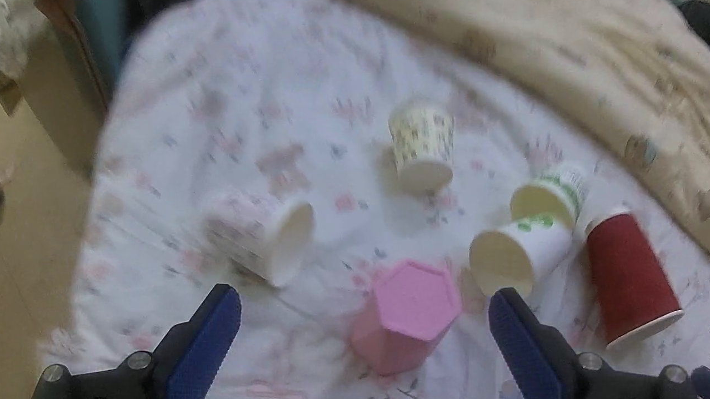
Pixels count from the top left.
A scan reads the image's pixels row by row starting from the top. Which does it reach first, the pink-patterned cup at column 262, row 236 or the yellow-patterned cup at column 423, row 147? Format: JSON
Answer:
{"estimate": "the yellow-patterned cup"}
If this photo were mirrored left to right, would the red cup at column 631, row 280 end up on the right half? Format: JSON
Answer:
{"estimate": "no"}
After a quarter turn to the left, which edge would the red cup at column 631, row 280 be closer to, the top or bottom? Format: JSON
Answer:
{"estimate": "top"}
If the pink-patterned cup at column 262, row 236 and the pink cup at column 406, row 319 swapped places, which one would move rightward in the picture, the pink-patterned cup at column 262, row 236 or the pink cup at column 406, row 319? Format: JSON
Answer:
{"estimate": "the pink-patterned cup"}
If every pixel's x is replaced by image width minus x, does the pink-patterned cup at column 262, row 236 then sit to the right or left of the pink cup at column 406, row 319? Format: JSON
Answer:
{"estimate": "right"}
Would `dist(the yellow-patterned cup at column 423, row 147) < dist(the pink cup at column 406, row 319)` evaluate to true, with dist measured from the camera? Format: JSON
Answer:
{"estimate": "no"}
